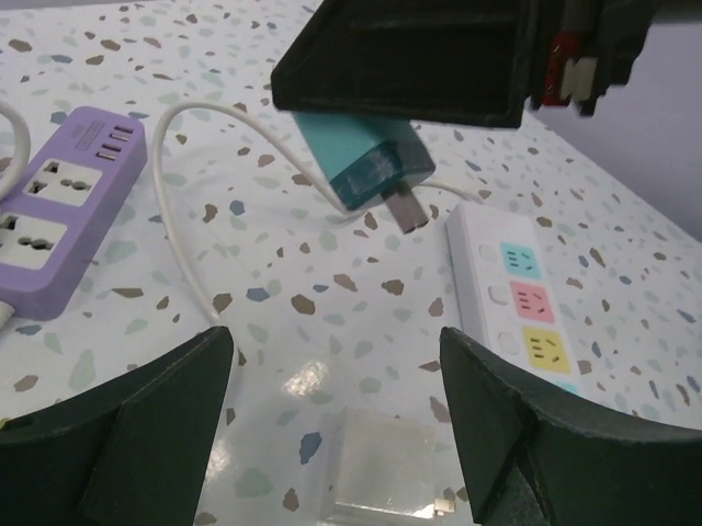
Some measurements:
Operator: To make 'the plug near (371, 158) is ___ the camera than the power strip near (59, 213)' false, which would you put in the blank, farther from or closer to?
Robot: farther from
Operator: Were the wrist camera rolled upside down about its lens axis, would the plug show up to the left or right of the power strip?
Robot: left
Operator: If the camera were pointing due south, would the plug be west or east of the power strip?
Robot: west
Operator: If the power strip gets picked up only if it is not farther from the camera than the plug, does the power strip get picked up?
Robot: no
